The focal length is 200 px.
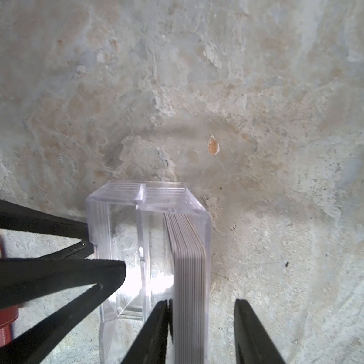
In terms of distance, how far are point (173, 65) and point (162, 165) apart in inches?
2.42

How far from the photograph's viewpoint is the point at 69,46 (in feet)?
0.506

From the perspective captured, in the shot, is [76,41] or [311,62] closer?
[311,62]

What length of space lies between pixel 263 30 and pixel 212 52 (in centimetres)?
3.3

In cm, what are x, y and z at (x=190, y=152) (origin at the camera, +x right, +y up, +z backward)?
(0.6, 1.8, -14.3)

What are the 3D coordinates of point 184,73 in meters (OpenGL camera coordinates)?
(0.002, 0.065, -0.138)

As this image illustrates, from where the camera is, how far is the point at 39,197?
0.573 ft

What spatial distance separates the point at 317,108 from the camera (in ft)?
0.400

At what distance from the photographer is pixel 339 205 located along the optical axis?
0.408 feet

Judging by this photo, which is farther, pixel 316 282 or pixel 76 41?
pixel 76 41

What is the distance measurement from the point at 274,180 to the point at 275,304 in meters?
0.086

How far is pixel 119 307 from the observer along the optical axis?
16.8 centimetres

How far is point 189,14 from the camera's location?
0.439 ft

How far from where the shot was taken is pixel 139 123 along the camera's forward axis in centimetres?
14.9

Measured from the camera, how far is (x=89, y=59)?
152 mm

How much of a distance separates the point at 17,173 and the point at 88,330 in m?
0.138

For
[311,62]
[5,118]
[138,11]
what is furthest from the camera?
[5,118]

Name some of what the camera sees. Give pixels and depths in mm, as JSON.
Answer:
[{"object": "credit cards", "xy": [189, 268], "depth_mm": 78}]
